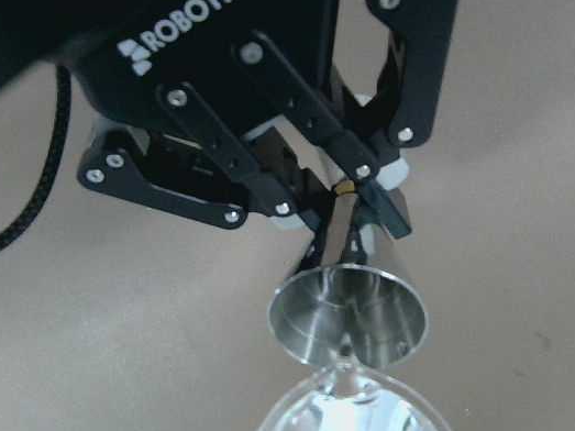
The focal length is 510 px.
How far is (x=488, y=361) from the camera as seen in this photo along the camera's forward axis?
14.11 inches

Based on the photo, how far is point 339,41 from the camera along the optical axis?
325mm

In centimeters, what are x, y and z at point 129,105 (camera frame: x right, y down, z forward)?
(-4.8, -3.3, 15.5)

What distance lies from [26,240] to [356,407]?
1.122 ft

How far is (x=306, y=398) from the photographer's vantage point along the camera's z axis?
0.144m

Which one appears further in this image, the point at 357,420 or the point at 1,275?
the point at 1,275

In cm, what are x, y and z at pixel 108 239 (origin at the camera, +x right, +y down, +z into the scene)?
(-13.5, 1.8, 38.7)

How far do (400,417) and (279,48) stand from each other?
0.107 metres

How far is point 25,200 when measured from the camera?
1.279 ft

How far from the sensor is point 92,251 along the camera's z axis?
0.392m

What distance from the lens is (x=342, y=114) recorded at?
0.166 meters

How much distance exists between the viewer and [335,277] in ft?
0.607

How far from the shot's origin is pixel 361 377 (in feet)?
0.529

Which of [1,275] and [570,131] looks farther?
[1,275]

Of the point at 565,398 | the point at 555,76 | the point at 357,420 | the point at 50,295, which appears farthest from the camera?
the point at 50,295

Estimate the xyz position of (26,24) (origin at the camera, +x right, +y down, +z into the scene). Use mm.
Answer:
(-51, -37, 101)

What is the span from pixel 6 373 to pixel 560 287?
1.447 feet

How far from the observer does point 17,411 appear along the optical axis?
0.442 meters

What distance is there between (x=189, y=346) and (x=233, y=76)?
29.4 centimetres

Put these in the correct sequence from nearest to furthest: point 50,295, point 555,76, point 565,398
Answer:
point 555,76 < point 565,398 < point 50,295

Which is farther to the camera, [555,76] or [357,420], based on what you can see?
[555,76]

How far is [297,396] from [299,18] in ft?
0.355

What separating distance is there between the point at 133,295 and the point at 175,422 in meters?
0.114
